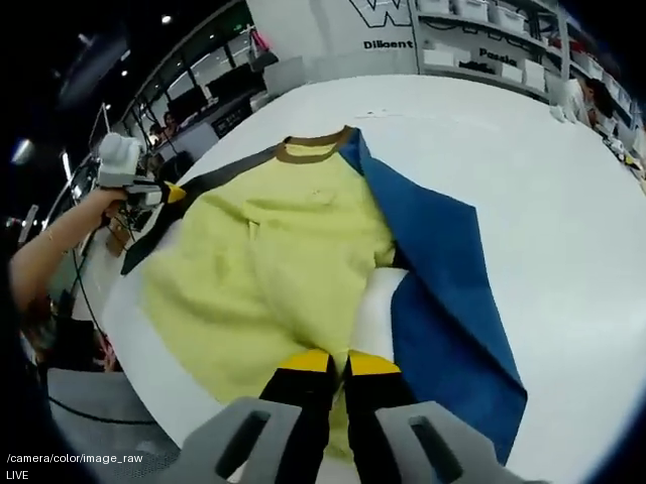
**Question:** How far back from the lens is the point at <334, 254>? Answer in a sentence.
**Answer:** The depth at the point at <334, 254> is 0.158 metres.

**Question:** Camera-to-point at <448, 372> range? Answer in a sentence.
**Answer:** From the look of it, the point at <448, 372> is 0.107 metres from the camera.

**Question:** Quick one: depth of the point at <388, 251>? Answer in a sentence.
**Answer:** The point at <388, 251> lies at roughly 0.169 metres from the camera.

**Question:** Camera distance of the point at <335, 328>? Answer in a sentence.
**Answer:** Along the camera's viewing axis, the point at <335, 328> is 0.119 metres out.

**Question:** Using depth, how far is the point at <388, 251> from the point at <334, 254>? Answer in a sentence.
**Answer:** The straight-line distance between the point at <388, 251> and the point at <334, 254> is 0.046 metres.

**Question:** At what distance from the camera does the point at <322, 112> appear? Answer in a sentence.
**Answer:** The z-distance from the camera to the point at <322, 112> is 0.428 metres.

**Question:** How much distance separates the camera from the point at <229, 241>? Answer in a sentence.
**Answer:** From the look of it, the point at <229, 241> is 0.191 metres from the camera.

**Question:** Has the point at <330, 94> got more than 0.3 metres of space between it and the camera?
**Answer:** yes

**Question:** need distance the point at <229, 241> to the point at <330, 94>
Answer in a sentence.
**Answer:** The distance separating the point at <229, 241> and the point at <330, 94> is roughly 0.617 metres.

